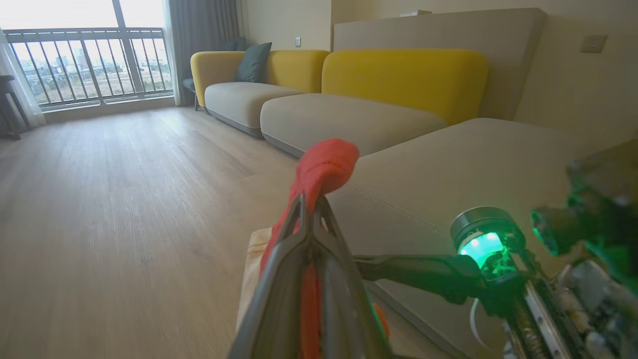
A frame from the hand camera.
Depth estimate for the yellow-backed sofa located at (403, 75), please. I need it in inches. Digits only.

56.3

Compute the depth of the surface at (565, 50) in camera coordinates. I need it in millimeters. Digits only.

1289

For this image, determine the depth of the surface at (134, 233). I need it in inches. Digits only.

38.4

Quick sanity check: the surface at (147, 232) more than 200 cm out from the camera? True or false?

false

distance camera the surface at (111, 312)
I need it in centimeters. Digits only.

67.2

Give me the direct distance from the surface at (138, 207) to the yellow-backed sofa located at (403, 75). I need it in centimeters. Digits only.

157.7

